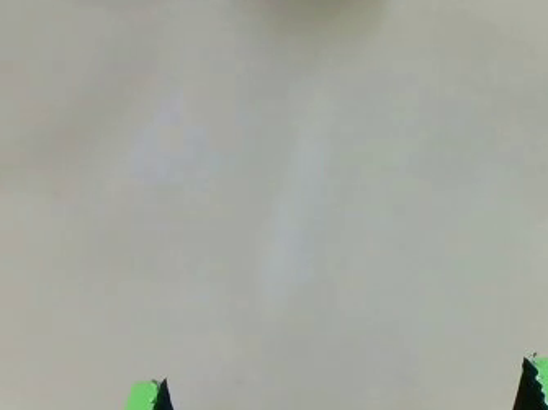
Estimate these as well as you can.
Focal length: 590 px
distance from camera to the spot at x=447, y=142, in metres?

0.353 m

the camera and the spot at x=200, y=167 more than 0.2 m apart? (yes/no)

yes

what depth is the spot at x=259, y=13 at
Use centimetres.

37.3 cm

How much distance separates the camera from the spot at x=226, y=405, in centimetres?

31.5 cm

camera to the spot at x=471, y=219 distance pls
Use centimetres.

34.1 cm

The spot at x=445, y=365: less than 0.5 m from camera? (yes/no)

yes

